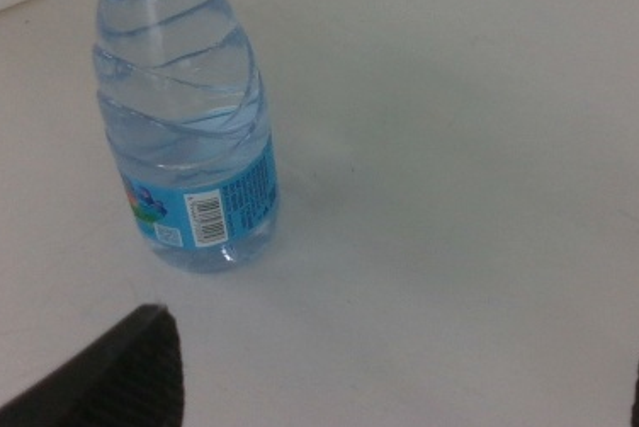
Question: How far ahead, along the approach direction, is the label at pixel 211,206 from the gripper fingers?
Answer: 18.8 centimeters.

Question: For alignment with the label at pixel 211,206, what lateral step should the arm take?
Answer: 7.2 centimeters to the left.

